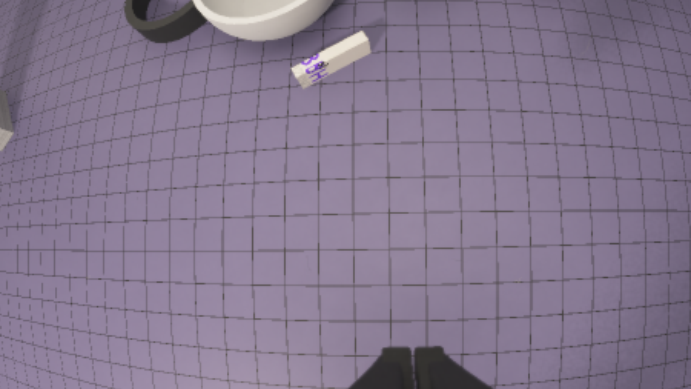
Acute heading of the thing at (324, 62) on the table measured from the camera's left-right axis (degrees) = 29
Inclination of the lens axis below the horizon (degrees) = 77
